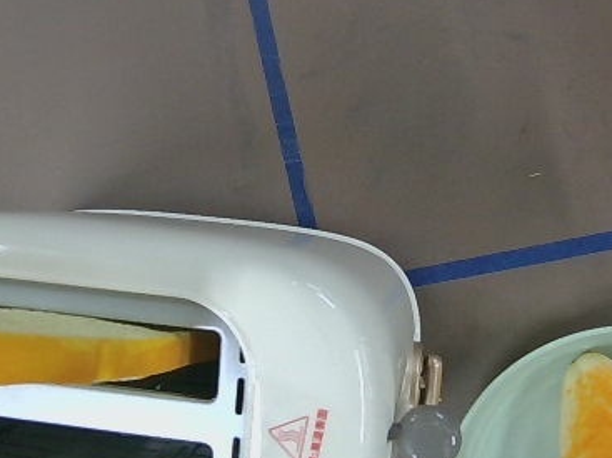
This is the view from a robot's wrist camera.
1. In three-dimensional space, how far apart are pixel <249, 268> and pixel <127, 179> (millimeters)?
199
2. What is the distance between the camera and pixel <371, 427> (millimeters)?
268
3. Where along the depth axis is pixel <107, 322>, counting from the camera (millimeters)?
284
